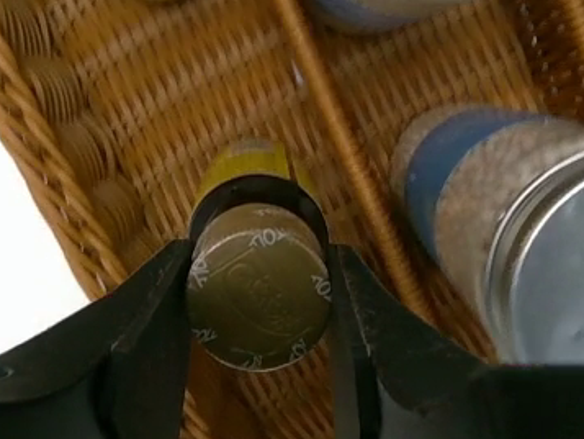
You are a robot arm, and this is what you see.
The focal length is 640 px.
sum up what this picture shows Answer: A gripper is positioned around a capped bottle in a wicker basket that also holds other containers.
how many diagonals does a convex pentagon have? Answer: A convex pentagon has five diagonals.
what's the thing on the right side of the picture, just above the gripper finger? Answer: a can with a blue band
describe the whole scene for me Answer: A dark gripper reaches in from the bottom of the frame around a bottle with a gold-brown cap, inside a woven wicker basket. A rod-like divider runs through the basket, and on its right side is a can with a silvery top and a blue band. Part of another container shows at the top edge, and there's a bright white area outside the basket at left.
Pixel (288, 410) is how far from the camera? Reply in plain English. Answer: In camera coordinates, pixel (288, 410) has a depth of 292mm.
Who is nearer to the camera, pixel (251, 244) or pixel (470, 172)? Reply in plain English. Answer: Of pixel (251, 244) and pixel (470, 172), the camera is closer to pixel (251, 244).
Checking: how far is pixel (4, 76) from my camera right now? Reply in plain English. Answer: Along the camera's viewing axis, pixel (4, 76) is 210mm out.
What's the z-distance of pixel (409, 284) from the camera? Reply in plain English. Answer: The scene depth at pixel (409, 284) is 226mm.
